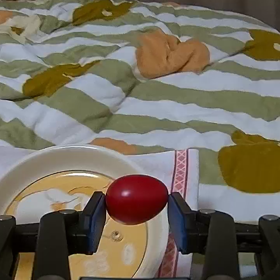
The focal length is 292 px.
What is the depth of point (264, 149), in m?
0.489
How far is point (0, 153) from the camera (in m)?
0.394
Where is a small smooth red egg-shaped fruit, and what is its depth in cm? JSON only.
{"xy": [136, 199], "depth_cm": 13.5}
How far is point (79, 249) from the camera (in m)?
0.096
